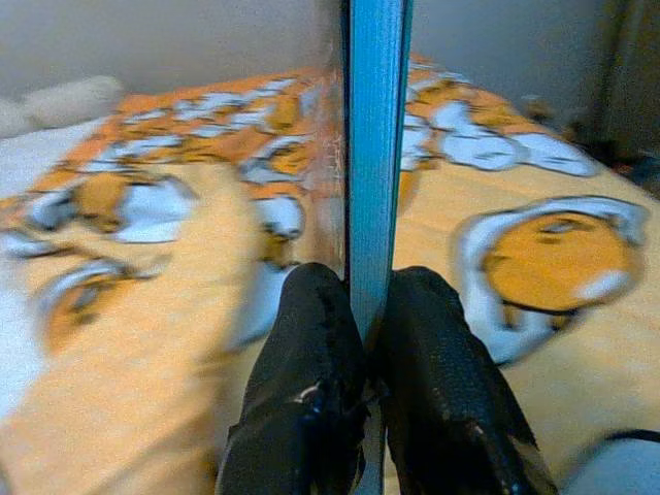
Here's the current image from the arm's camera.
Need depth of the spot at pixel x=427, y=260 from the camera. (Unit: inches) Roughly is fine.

15 in

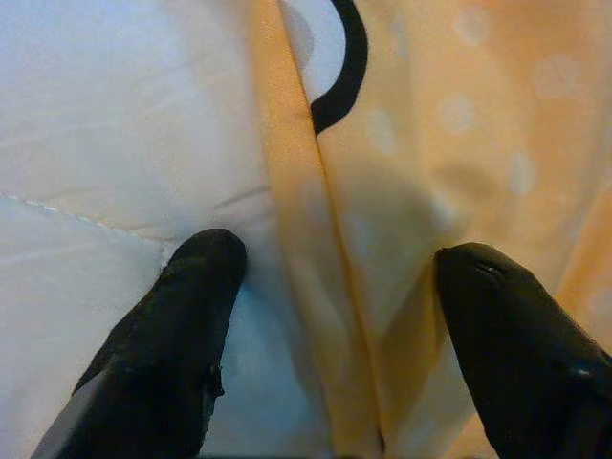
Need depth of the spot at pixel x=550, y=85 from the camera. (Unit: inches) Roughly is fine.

4 in

